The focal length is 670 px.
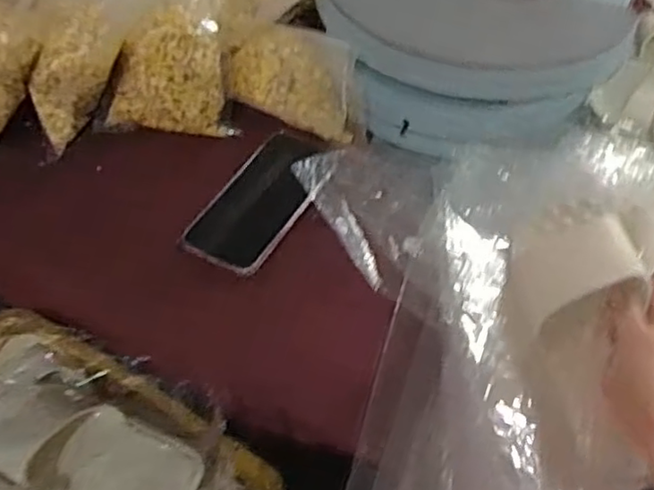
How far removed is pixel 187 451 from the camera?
733mm

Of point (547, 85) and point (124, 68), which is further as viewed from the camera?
point (124, 68)

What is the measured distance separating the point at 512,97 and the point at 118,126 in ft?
1.305

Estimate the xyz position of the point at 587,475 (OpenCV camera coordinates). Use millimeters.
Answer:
(190, 169, 459)

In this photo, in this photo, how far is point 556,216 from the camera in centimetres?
55.1

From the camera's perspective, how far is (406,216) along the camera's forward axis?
2.016 feet

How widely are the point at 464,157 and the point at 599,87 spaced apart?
0.625ft

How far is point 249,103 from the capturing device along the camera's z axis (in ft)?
2.317

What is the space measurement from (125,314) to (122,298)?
0.070 ft

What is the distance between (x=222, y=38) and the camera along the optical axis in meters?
0.715

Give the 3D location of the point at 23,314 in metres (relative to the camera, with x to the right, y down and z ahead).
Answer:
(-0.371, 0.088, 0.915)

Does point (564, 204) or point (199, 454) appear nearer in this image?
point (564, 204)

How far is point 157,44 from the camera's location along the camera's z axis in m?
0.670

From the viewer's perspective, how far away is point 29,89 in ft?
2.290

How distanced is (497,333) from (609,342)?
0.289ft

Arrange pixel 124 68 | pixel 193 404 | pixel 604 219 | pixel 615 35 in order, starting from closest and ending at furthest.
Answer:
pixel 604 219 → pixel 615 35 → pixel 124 68 → pixel 193 404

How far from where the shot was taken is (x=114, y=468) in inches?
29.61

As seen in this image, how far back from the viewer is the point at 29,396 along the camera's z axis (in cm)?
78.1

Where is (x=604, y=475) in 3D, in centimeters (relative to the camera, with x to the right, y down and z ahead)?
(20.0, 16.7, 45.2)

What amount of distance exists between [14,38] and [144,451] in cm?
42.9

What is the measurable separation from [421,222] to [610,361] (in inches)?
8.34

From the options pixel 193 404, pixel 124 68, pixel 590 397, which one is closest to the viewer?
pixel 590 397

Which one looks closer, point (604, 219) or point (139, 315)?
point (604, 219)
